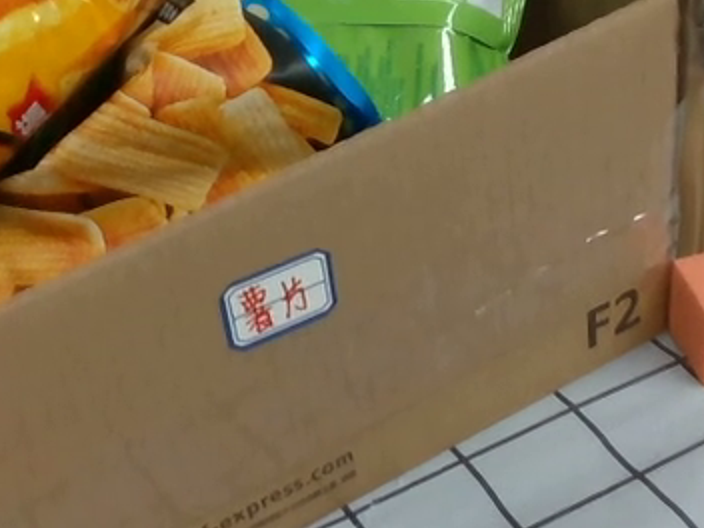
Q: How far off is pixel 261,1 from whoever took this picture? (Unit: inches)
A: Pixel 261,1 sits about 15.7 inches away.
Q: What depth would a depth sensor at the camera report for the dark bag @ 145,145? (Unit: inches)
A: Around 15.6 inches.
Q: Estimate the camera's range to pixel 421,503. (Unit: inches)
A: 17.5 inches.
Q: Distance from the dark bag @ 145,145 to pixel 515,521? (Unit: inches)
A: Roughly 7.3 inches.
